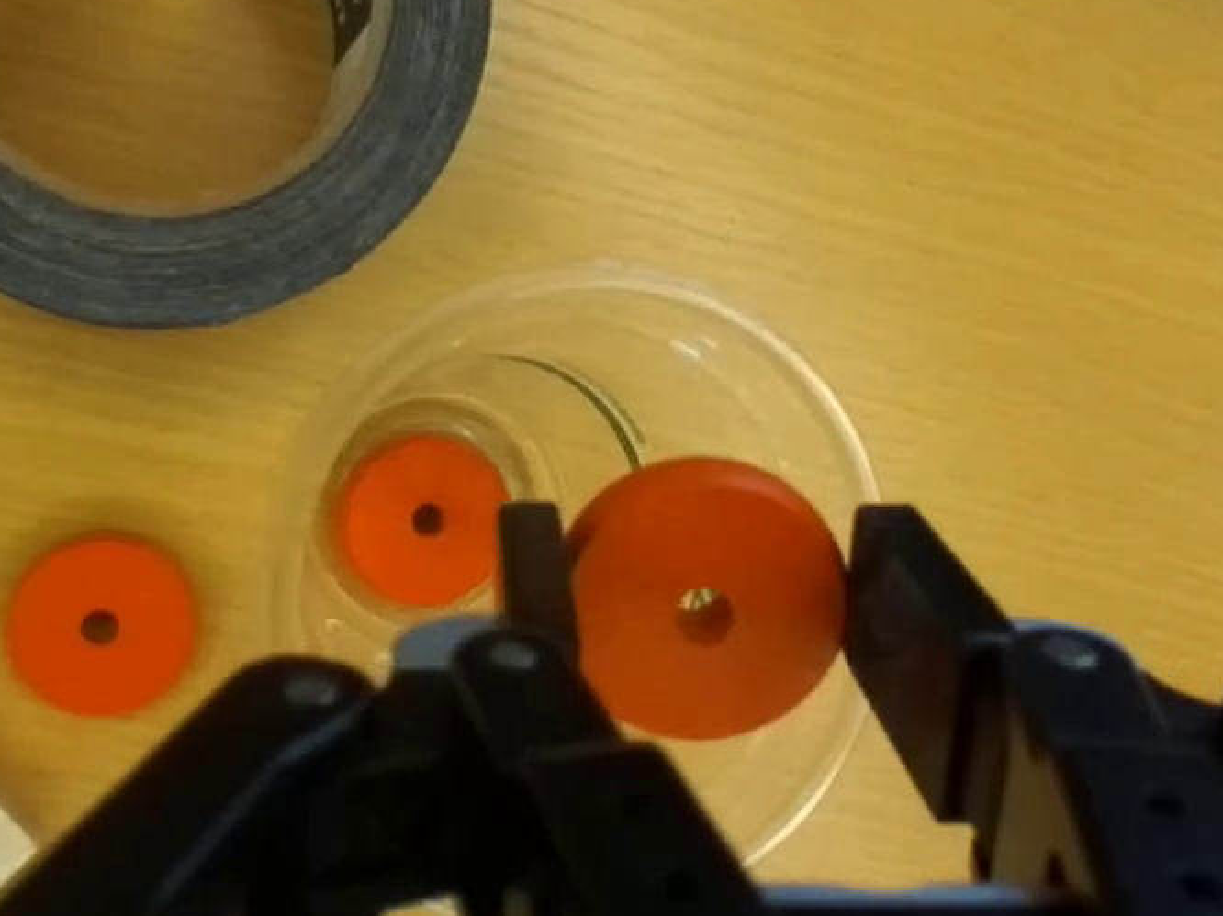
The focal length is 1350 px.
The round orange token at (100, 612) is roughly 3.7 cm across.
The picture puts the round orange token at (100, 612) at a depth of 27.3 cm.
